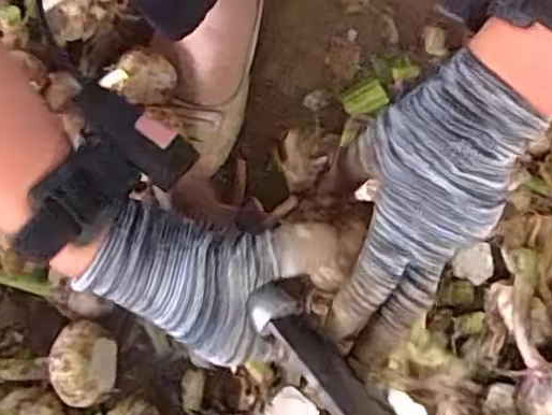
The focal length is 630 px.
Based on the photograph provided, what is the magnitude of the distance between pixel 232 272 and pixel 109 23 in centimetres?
26.9

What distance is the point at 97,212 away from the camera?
299 millimetres

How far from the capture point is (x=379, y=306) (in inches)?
12.88

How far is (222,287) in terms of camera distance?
0.312m

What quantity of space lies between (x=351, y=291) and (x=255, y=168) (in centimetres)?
24.1

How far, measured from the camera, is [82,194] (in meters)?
0.296

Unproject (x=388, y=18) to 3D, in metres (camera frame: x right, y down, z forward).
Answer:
(0.102, -0.174, 0.562)

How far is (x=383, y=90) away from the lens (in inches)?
21.19

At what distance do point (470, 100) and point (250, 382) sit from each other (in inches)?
12.04

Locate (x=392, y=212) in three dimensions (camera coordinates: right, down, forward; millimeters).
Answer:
(57, 1, 312)

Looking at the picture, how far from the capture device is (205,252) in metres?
0.308

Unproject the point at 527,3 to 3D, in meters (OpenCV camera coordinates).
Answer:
(0.114, -0.093, 0.278)

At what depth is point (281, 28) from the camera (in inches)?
22.40

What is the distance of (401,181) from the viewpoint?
0.308m

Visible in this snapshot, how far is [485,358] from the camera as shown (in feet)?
1.650
